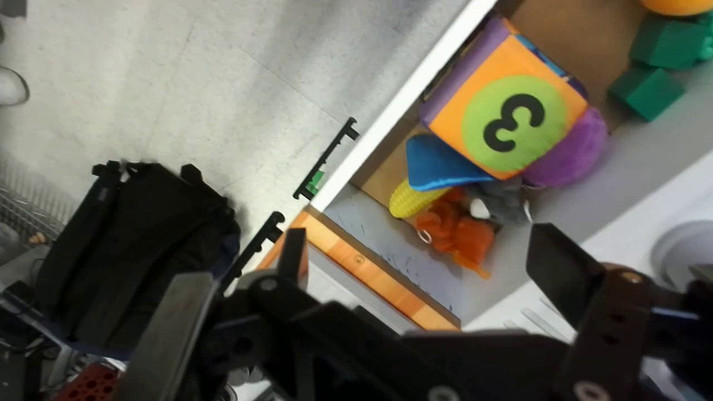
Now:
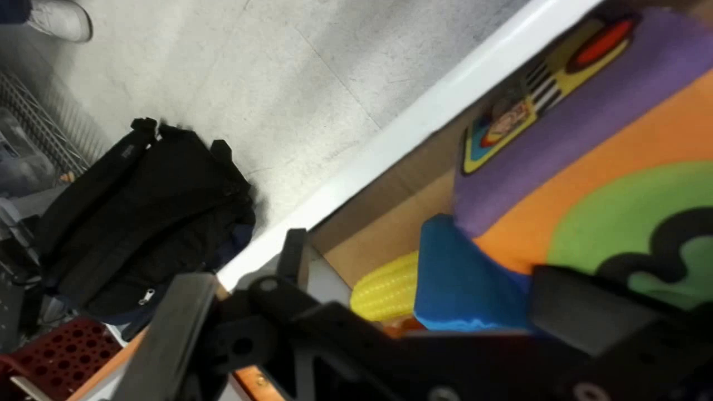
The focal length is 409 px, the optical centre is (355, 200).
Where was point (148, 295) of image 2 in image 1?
hidden
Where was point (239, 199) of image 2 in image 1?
[222, 213]
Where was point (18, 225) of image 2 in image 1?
[3, 295]
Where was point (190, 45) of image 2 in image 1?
[139, 84]
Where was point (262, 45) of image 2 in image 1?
[211, 70]
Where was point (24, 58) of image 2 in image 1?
out of view
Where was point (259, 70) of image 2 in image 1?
[213, 92]
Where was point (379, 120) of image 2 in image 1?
[331, 112]
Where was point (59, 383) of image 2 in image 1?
out of view
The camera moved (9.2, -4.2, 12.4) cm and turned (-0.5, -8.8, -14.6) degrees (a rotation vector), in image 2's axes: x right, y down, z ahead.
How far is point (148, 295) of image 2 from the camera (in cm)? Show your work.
Match in image 1: hidden, so can't triangulate
Estimated depth ~ 89.3 cm
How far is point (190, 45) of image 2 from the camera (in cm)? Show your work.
Match in image 1: (139, 84)
Lens distortion: small
Corrected for the turn = (139, 84) rotated by (0.5, 8.8, 14.6) degrees = (246, 47)
Disparity in x = 246 - 190 = 56 px
Pixels from centre = 246 - 355 = -109 px
Depth = (focal length * move right - pixels from centre * move ahead) / disparity = (409 * 9.2 - (-109) * 12.4) / 56 = (3762.8 - (-1351.6)) / 56 = 5114.4 / 56 = 91.3 cm
